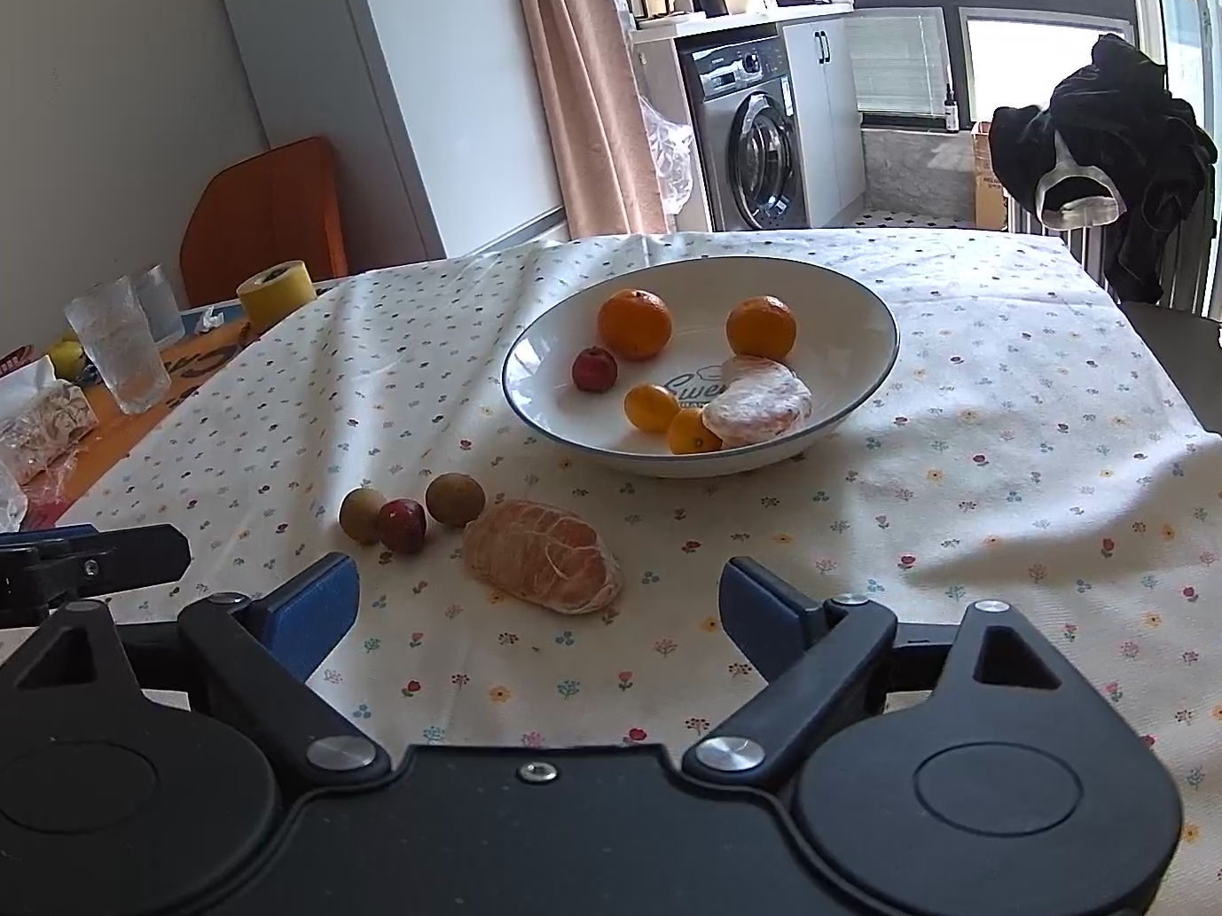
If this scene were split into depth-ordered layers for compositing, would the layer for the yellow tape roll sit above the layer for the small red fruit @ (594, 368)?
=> no
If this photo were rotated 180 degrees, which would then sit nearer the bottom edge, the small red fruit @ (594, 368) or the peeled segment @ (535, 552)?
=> the small red fruit
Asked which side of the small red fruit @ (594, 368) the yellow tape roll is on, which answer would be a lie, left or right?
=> right
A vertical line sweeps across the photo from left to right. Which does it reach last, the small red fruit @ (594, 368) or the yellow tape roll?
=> the small red fruit
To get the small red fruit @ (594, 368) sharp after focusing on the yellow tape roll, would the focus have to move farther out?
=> no
